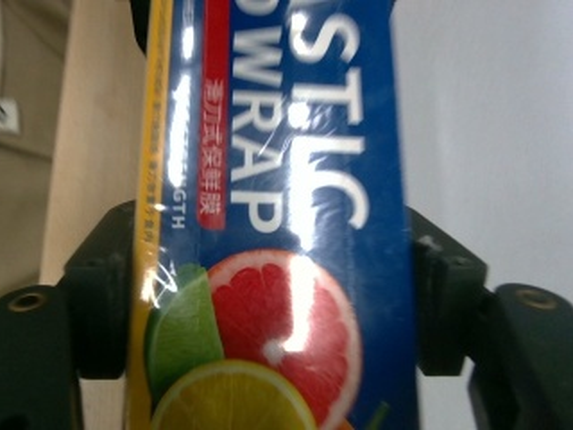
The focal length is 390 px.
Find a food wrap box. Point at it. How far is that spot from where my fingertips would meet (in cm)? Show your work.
Where the fingertips would meet: at (266, 244), depth: about 11.2 cm
Food wrap box: at (274, 337), depth: about 6.8 cm
Ahead = object depth - fingertip depth = 6.8 - 11.2 = -4.4 cm
Right of the fingertips: about -0.2 cm
Down from the fingertips: about 1.3 cm
Straight-line distance = sqrt(ahead^2 + right^2 + down^2) = sqrt((-4.4)^2 + (-0.2)^2 + 1.3^2) = 4.6 cm
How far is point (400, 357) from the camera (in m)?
0.07
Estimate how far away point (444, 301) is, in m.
0.07
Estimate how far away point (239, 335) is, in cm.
6.8
